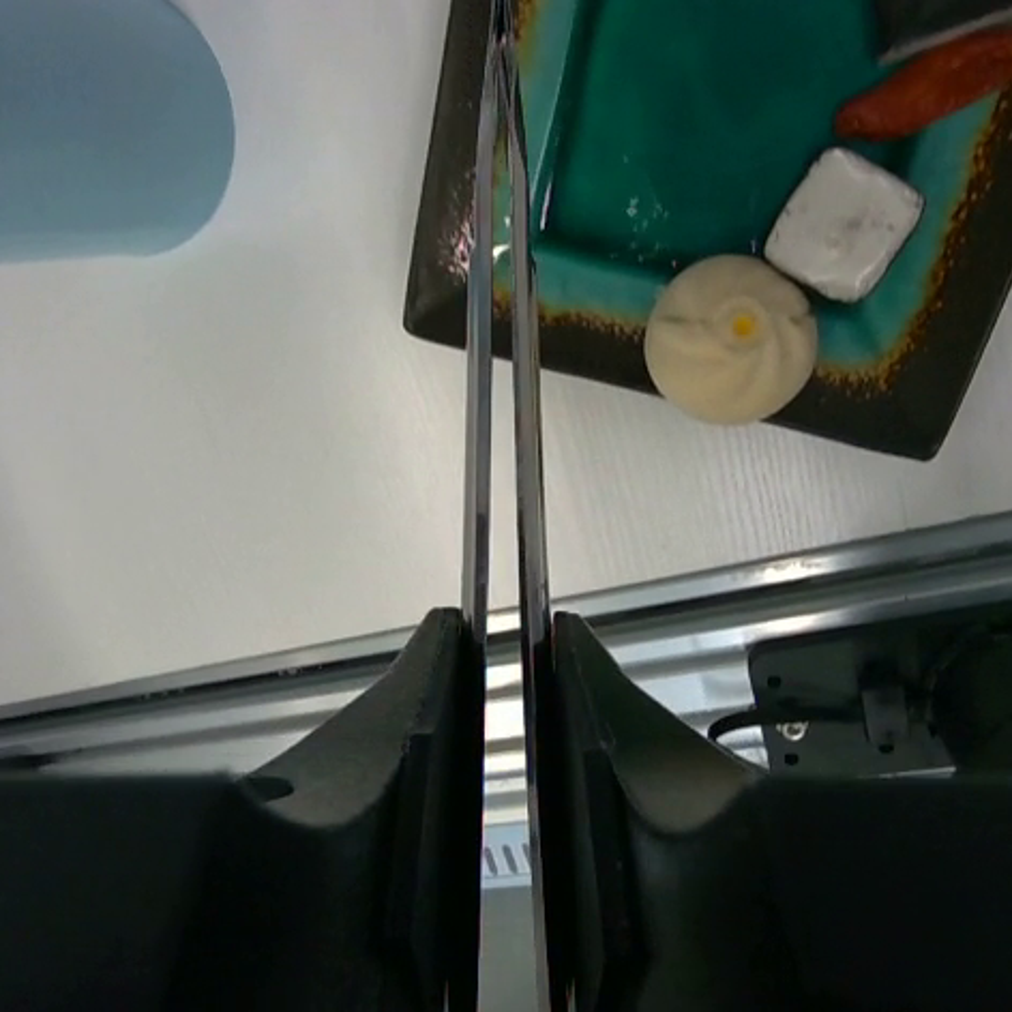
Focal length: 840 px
Between saying the white cube at pixel (841, 230) is on the photo's right and saying it is on the photo's left, which is accurate, the second or the first?
Answer: The first.
If the white cube at pixel (841, 230) is the target, which direction of camera turn would worsen the aim, right or left?
Answer: Left.
To push the plate at pixel (678, 118) off the nearer of the photo's left and right edges, which side of it do I poke, left or right?
Answer: Left.
